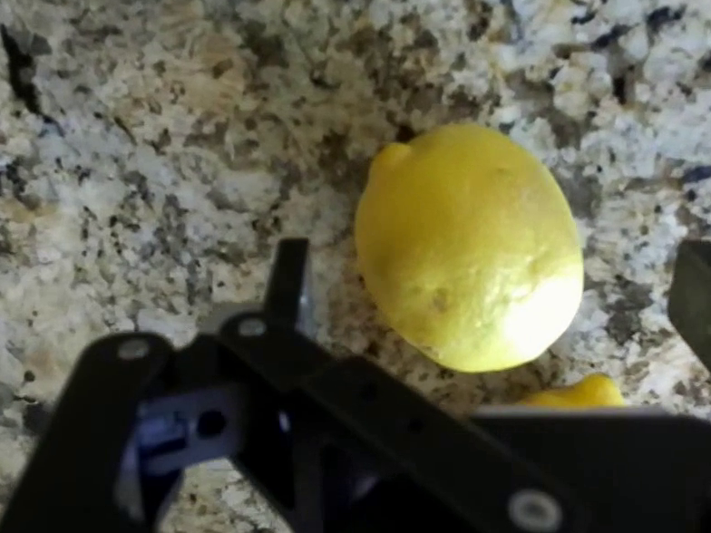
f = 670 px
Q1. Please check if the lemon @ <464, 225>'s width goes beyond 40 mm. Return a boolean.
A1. True

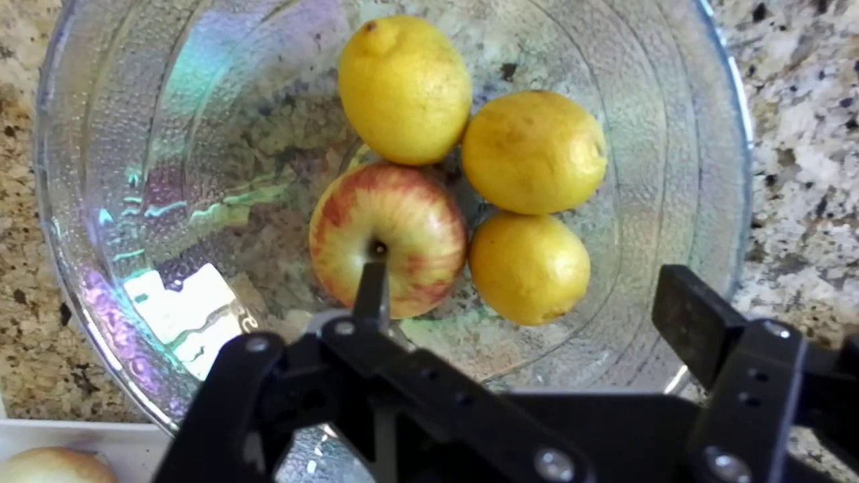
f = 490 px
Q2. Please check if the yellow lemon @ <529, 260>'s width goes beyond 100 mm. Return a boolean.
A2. False

